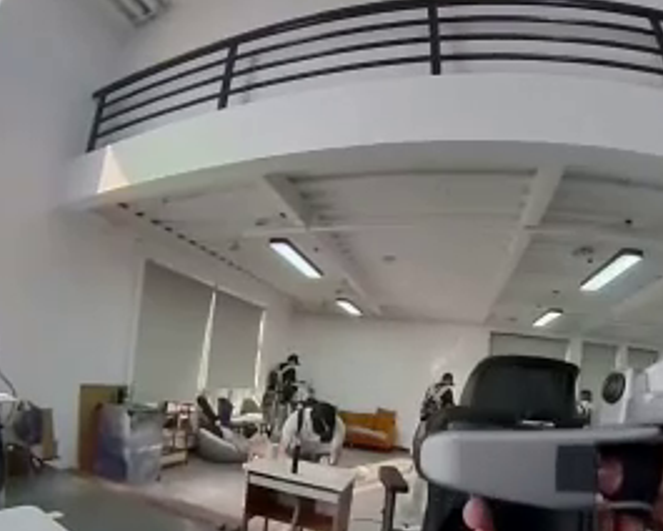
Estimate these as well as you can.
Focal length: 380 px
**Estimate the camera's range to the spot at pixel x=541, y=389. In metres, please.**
0.886 metres

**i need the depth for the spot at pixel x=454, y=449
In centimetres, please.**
15.3 centimetres

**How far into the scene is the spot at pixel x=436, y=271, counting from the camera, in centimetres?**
482.2 centimetres

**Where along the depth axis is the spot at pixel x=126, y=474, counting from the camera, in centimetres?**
281.3 centimetres

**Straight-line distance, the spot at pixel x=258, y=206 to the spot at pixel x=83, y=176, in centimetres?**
160.1 centimetres

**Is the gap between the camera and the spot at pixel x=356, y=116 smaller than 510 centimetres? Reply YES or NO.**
YES

